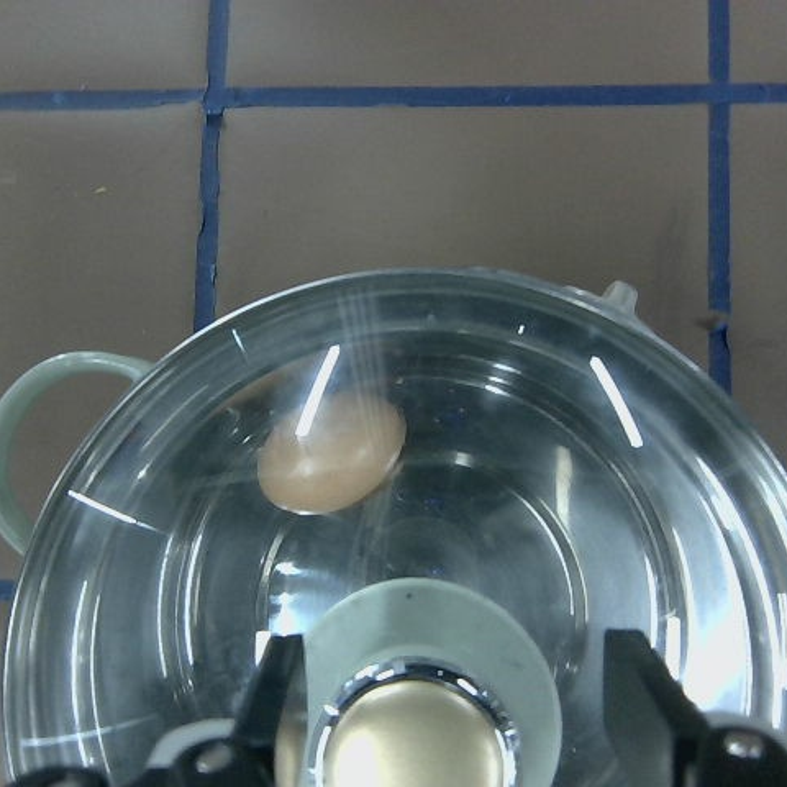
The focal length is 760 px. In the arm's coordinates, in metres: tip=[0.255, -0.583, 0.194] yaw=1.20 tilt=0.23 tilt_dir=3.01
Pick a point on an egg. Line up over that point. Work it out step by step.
Egg: at (364, 427)
Spot straight below the gripper: (452, 673)
Offset right in the image ≈ -0.028 m
Offset up in the image ≈ 0.061 m
Image right, in the arm's axes = (cos(yaw), sin(yaw)) = (cos(1.20), sin(1.20)) = (0.362, 0.932)
Image up, in the arm's axes = (-sin(yaw), cos(yaw)) = (-0.932, 0.362)
Move = offset right × image right + offset up × image up = -0.028 × (0.362, 0.932) + 0.061 × (-0.932, 0.362) = (-0.067, -0.004) m
Target = tip + move = (0.255, -0.583) + (-0.067, -0.004) = (0.188, -0.587) m
Distance to move = √((-0.067)² + (-0.004)²) = 0.067 m
Already lined up (within 0.02 m)? 0.067 ≥ 0.02, so no
